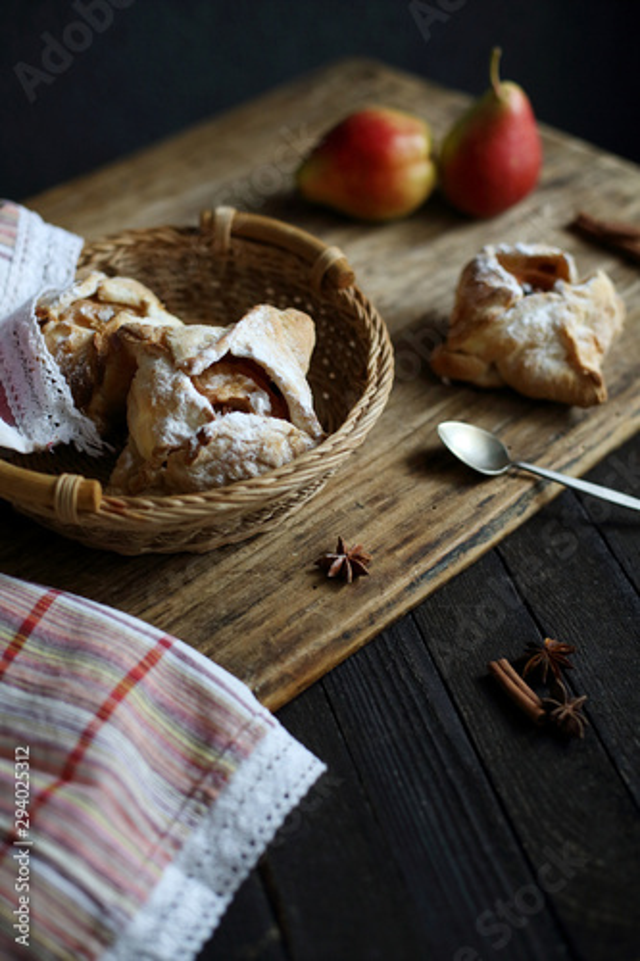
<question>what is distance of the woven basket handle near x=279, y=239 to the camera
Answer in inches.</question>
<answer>31.0 inches</answer>
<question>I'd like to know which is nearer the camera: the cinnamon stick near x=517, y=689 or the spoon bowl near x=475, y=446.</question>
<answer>The cinnamon stick</answer>
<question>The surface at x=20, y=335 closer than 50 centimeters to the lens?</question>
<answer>No</answer>
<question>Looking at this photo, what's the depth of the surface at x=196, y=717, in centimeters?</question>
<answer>62.6 centimeters</answer>
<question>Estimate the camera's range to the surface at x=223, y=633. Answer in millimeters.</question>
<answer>679 millimeters</answer>
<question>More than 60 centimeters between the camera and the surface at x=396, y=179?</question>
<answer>Yes</answer>
